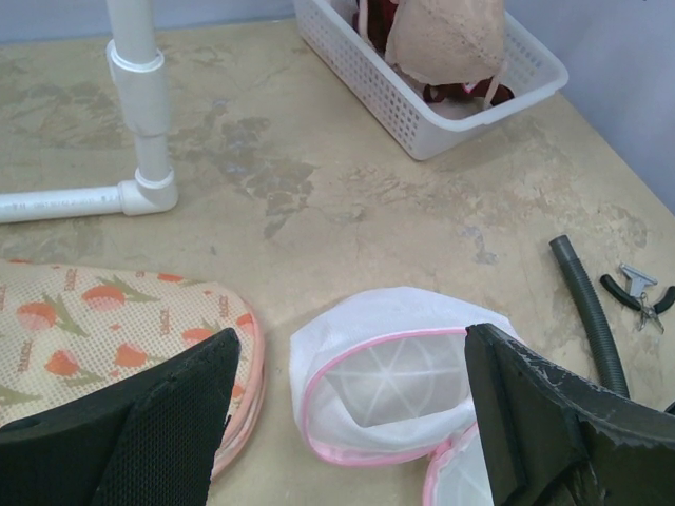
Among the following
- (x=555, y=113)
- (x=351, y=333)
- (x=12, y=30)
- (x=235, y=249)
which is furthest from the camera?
(x=555, y=113)

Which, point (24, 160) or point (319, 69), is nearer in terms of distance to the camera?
point (24, 160)

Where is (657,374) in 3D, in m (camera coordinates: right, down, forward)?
(0.370, 0.141, 0.484)

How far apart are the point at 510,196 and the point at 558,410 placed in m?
0.548

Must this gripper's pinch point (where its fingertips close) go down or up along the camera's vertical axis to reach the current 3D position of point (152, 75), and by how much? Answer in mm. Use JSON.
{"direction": "up", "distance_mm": 151}

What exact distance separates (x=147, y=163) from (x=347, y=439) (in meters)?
0.283

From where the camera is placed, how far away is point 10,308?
0.362 metres

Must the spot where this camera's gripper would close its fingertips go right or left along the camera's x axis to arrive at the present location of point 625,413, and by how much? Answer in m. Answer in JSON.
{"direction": "right", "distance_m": 0.042}

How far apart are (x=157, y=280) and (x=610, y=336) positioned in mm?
463

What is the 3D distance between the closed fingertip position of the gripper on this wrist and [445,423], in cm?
21.5

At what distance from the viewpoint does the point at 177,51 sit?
595mm

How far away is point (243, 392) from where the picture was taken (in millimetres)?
366

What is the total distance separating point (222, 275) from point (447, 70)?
0.320 metres

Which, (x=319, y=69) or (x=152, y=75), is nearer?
(x=152, y=75)

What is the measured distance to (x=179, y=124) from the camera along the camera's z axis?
533mm

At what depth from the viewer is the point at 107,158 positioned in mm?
490

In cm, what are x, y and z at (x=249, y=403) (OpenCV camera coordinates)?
(-6.9, 11.9, 36.6)

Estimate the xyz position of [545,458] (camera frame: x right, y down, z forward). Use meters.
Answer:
(0.042, 0.042, 0.087)

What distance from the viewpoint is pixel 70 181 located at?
468 millimetres

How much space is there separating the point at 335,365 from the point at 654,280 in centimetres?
47.3

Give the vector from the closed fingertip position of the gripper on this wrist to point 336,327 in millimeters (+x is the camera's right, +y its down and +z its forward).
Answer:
(-7, 29, 193)

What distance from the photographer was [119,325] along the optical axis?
1.219 ft

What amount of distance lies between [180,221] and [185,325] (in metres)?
0.128

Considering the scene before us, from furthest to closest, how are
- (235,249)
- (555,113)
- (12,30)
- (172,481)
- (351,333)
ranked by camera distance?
(555,113) → (12,30) → (235,249) → (351,333) → (172,481)

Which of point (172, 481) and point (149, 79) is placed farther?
point (149, 79)

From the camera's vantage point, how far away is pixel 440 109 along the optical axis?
60.4 centimetres

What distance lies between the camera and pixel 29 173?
1.523 feet
